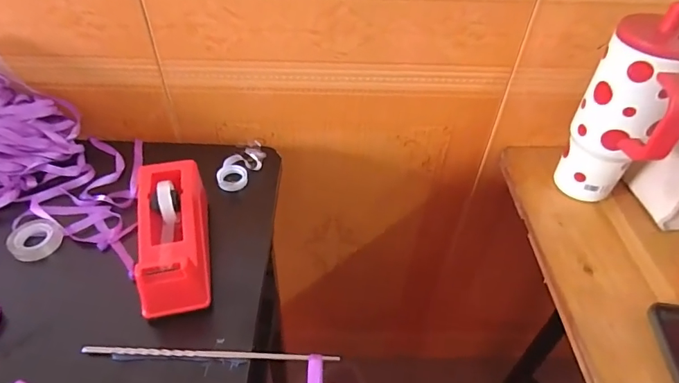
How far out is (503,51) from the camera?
54.6 cm

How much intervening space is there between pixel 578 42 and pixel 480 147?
0.612 feet

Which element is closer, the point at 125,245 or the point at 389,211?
the point at 125,245

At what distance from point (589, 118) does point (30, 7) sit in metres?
0.66

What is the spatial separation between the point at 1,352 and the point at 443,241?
2.201ft

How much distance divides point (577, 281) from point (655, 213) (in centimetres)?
16.4

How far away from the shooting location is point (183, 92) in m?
0.58

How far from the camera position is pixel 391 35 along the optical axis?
1.729 ft

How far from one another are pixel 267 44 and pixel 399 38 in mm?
163

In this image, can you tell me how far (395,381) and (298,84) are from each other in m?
0.99

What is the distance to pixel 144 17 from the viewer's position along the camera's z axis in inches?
20.08

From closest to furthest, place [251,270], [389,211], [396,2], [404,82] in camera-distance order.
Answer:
[251,270]
[396,2]
[404,82]
[389,211]

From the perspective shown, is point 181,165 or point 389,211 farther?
point 389,211

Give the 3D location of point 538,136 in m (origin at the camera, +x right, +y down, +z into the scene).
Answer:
(0.288, -0.080, 0.629)

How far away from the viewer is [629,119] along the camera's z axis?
1.552ft

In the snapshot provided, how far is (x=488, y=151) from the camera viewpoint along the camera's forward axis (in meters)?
0.66

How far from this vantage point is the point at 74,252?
473mm

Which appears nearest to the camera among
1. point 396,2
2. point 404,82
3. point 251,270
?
point 251,270

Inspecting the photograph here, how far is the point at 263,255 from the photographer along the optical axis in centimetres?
46.3

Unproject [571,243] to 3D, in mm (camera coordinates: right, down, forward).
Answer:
(278, 63, 522)

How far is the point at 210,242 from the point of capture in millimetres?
473

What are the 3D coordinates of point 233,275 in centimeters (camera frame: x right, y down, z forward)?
(-10.9, 8.6, 44.6)

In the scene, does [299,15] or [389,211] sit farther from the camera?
[389,211]
